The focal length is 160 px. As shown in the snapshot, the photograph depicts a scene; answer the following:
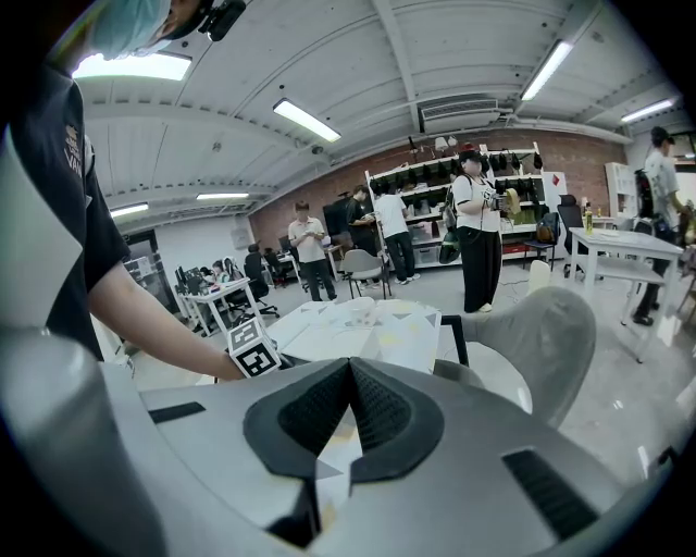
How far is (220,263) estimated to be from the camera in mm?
2811

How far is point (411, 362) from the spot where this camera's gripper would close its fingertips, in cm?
38.3

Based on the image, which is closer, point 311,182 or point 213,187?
point 213,187

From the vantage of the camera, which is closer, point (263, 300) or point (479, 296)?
point (479, 296)

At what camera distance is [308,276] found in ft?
7.66

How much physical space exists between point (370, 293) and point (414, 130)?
10.747 ft

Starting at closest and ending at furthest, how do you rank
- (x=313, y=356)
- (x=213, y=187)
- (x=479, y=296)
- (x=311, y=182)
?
(x=313, y=356), (x=479, y=296), (x=213, y=187), (x=311, y=182)

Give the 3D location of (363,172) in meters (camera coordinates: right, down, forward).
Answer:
(0.287, -2.282, 3.174)

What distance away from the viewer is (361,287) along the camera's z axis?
9.305 feet

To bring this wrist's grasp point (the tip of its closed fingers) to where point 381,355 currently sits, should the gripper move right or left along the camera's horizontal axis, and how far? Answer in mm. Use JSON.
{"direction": "right", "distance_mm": 95}

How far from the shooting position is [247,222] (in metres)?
4.85

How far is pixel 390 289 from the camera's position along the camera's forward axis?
2.50 m

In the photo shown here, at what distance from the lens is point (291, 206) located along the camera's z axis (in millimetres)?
4241

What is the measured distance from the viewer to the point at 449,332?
1321mm

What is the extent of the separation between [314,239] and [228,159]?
2.37m

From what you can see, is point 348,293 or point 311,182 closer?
point 348,293

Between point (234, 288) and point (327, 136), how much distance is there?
2.50 metres

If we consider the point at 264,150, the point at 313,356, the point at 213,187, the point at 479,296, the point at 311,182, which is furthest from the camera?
the point at 311,182

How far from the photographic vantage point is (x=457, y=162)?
78.72 inches

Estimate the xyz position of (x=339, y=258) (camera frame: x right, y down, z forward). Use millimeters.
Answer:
(-265, -496, 4065)

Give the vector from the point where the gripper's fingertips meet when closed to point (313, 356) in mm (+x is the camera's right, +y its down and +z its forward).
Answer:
(-86, 146, 283)

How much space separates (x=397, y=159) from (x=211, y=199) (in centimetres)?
453.4

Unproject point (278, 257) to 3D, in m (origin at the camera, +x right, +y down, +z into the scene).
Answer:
(-1.956, -0.573, 4.260)

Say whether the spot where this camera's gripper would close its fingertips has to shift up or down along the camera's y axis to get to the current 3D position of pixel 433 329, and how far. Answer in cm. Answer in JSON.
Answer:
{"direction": "down", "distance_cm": 12.1}

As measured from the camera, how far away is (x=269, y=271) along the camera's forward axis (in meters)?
4.37

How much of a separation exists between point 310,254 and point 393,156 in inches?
103.39

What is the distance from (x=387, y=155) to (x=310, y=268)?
277.7cm
